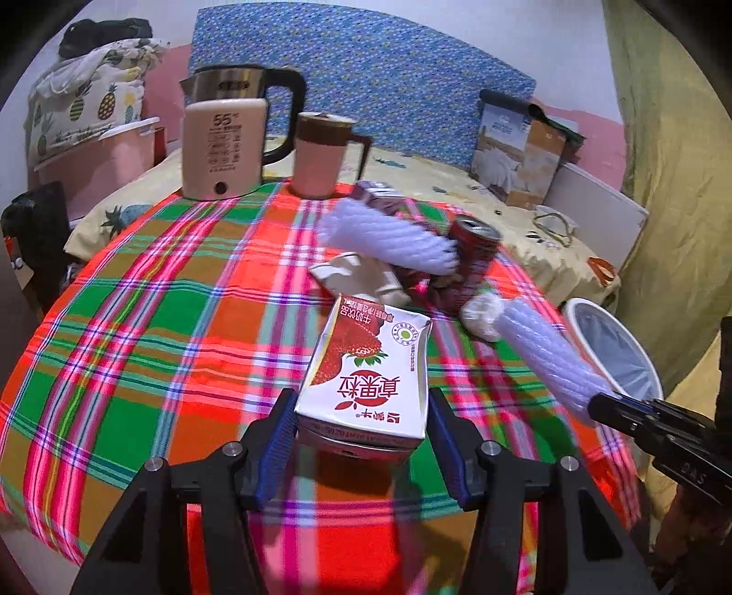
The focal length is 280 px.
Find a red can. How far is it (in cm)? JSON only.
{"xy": [476, 238], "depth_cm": 21.1}
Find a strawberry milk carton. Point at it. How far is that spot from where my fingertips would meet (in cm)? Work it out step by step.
Where the fingertips would meet: pixel (362, 394), depth ≈ 13.1 cm
Strawberry milk carton: pixel (362, 403), depth ≈ 10.3 cm
Forward = object depth - fingertip depth = 10.3 - 13.1 = -2.8 cm
Right of the fingertips ≈ 0.0 cm
Down from the fingertips ≈ -0.4 cm
Straight-line distance = √(forward² + right² + down²) = √((-2.8)² + 0.0² + (-0.4)²) = 2.8 cm
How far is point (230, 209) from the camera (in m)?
0.332
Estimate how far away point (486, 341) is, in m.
0.241
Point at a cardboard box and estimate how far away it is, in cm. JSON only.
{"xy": [517, 154], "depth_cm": 102.9}
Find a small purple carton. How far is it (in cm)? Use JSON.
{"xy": [377, 195], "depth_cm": 26.2}
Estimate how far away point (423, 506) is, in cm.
12.6
